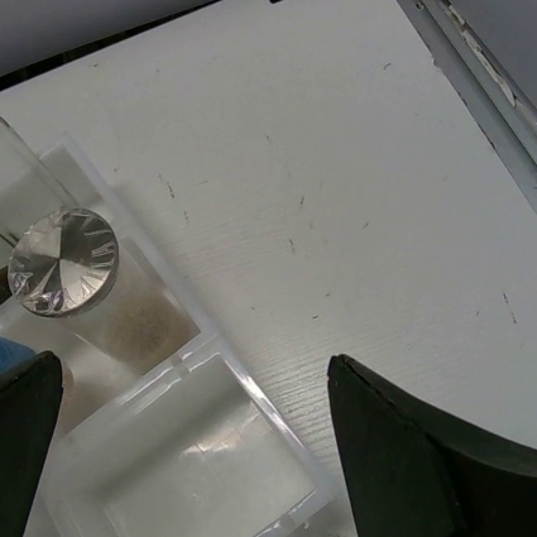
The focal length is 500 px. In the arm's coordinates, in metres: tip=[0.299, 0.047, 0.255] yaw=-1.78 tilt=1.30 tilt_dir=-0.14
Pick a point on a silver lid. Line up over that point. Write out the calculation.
Silver lid: at (65, 262)
Spot straight below the gripper: (289, 458)
Offset right in the image ≈ -0.105 m
Offset up in the image ≈ 0.093 m
Image right, in the arm's axes = (cos(yaw), sin(yaw)) = (cos(-1.78), sin(-1.78)) = (-0.208, -0.978)
Image up, in the arm's axes = (-sin(yaw), cos(yaw)) = (0.978, -0.208)
Move = offset right · image right + offset up · image up = -0.105 · (-0.208, -0.978) + 0.093 · (0.978, -0.208) = (0.113, 0.083) m
Goal = tip + move = (0.299, 0.047) + (0.113, 0.083) = (0.412, 0.130) m
Length of the move = √(0.113² + 0.083²) = 0.140 m
Already lined up (within 0.02 m)? 0.140 ≥ 0.02, so no
